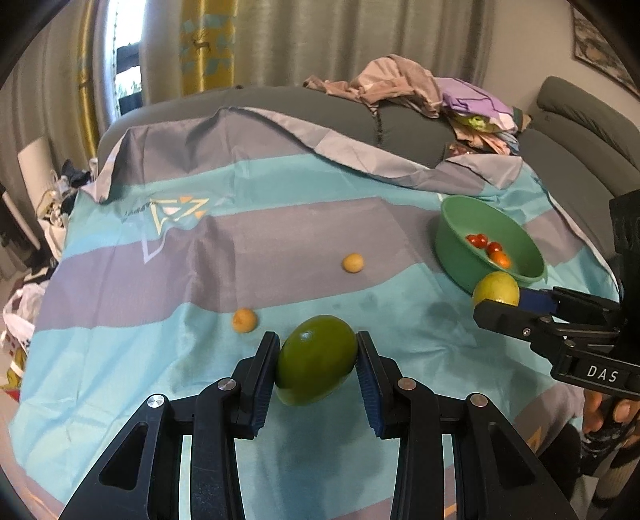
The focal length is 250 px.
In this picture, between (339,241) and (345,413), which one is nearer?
(345,413)

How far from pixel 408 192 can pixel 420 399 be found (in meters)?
0.500

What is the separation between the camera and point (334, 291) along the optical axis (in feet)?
1.004

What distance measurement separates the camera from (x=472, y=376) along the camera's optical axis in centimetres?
20.2

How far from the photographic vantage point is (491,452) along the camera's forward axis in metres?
0.041

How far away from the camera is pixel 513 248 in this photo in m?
0.356

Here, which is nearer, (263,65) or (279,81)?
(263,65)

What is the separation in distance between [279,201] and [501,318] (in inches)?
15.60

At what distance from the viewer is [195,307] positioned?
238 mm

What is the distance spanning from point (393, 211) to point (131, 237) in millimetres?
456

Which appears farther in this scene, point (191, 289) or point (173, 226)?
point (173, 226)

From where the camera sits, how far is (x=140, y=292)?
26.7cm

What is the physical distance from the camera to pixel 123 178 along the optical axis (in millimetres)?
427

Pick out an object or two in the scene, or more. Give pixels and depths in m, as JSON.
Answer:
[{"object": "grey sofa seat", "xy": [280, 104], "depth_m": 0.489}, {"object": "lemon", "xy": [495, 288], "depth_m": 0.129}, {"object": "green bowl", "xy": [451, 235], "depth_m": 0.296}]

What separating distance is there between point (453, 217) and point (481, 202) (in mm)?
68

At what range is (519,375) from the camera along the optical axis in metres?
0.205

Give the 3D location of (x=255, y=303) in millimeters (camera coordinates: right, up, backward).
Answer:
(-74, -34, -283)

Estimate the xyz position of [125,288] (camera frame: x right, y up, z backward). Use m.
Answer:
(-0.270, -0.019, -0.268)
